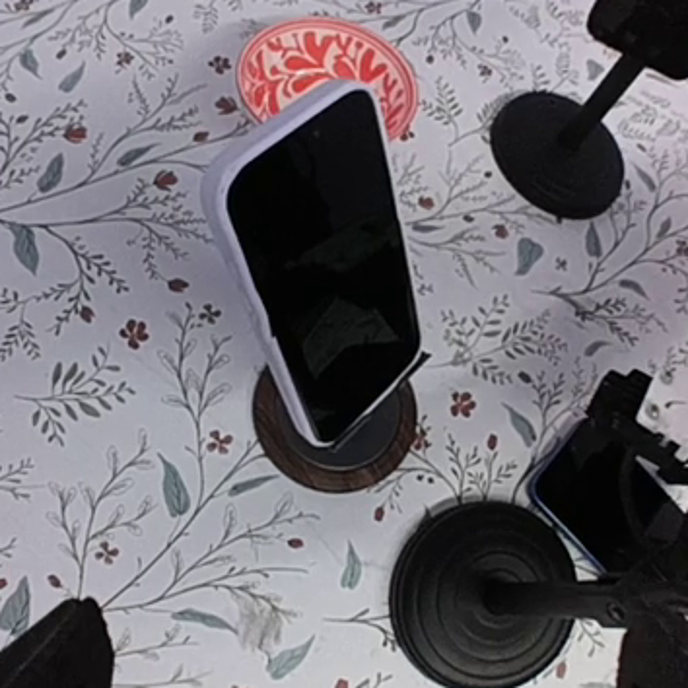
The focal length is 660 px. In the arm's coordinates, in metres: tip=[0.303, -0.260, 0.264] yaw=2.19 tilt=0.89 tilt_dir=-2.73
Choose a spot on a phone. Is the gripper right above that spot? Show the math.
Phone: pixel (298, 199)
Spot straight below the gripper: (242, 601)
Error right in the picture ≈ -0.002 m
Error up in the picture ≈ 0.130 m
Picture right, in the arm's axes = (cos(yaw), sin(yaw)) = (cos(2.19), sin(2.19)) = (-0.580, 0.814)
Picture up, in the arm's axes = (-sin(yaw), cos(yaw)) = (-0.814, -0.580)
Move = error right * picture right + error up * picture up = -0.002 * (-0.580, 0.814) + 0.130 * (-0.814, -0.580) = (-0.105, -0.077) m
New position = tip + move = (0.303, -0.260) + (-0.105, -0.077) = (0.198, -0.337) m
Distance to move = sqrt((-0.105)^2 + (-0.077)^2) = 0.130 m
Lined up (within 0.02 m)? 0.130 >= 0.02, so no
